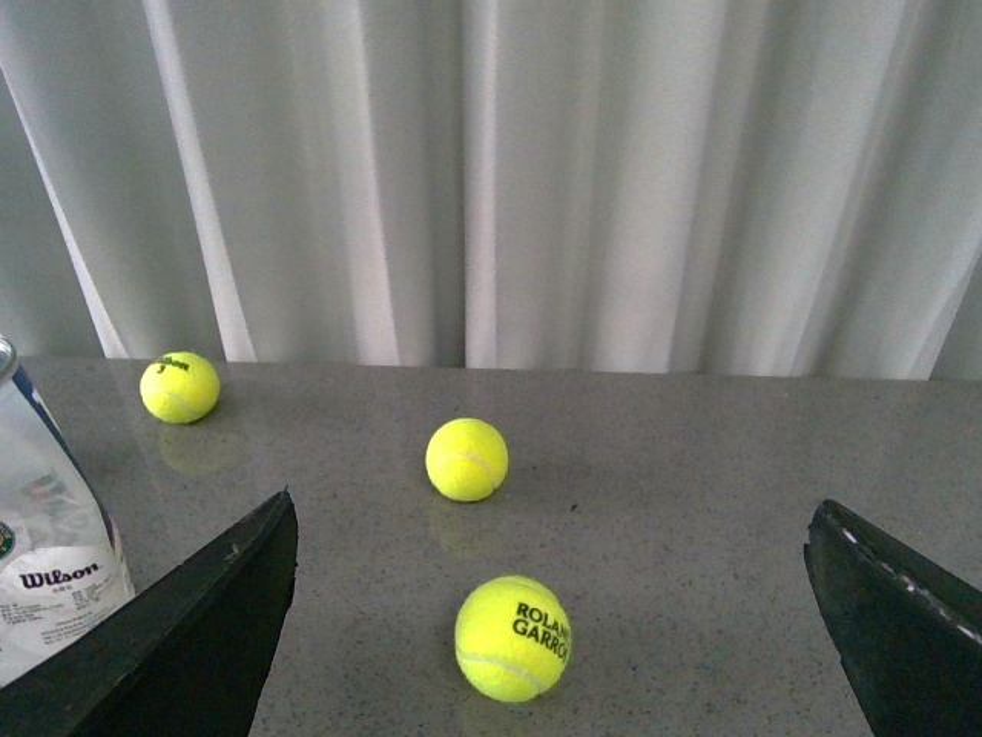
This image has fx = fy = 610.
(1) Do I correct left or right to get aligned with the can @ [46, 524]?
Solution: left
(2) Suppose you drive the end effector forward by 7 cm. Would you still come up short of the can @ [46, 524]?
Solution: yes
